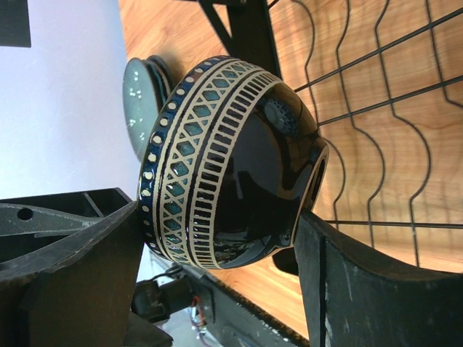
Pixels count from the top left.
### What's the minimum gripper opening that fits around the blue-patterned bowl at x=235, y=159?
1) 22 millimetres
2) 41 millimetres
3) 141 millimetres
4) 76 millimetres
4

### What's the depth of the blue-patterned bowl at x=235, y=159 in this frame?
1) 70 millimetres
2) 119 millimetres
2

